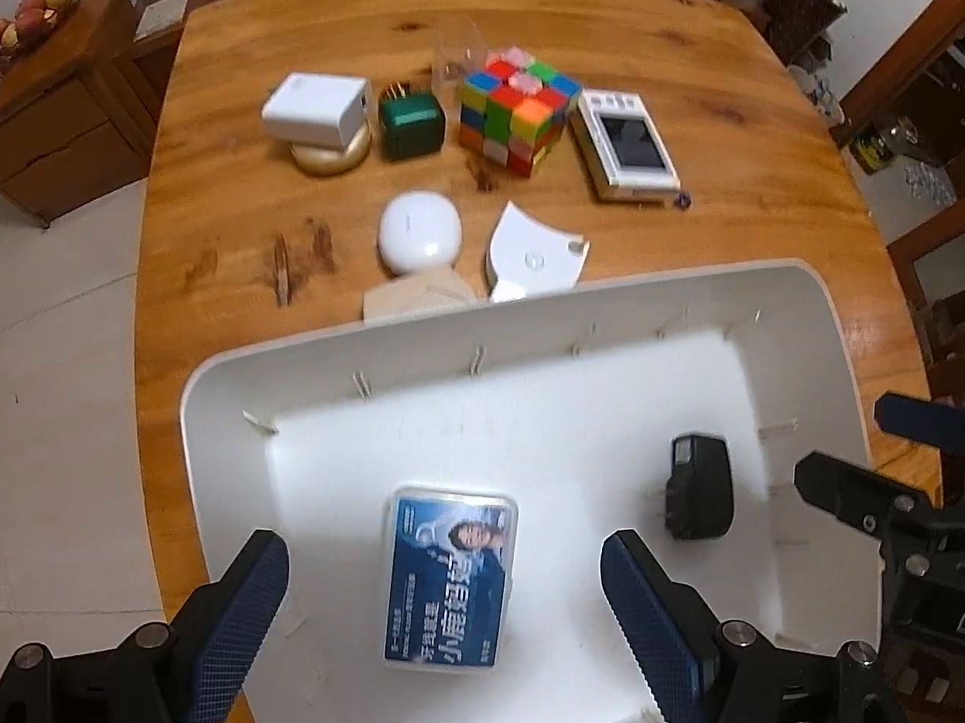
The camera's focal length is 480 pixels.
Is the blue floss box near (451, 583) narrow enough for the fingers, given they open to 4 cm? Return JSON.
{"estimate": false}
If the white tray near (223, 390) is your reference, is the blue floss box near (451, 583) up or down in this image? Return JSON.
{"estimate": "down"}
Going by the photo, to move the blue floss box near (451, 583) to where the white tray near (223, 390) is, would you go right or left? Return JSON.
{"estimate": "left"}
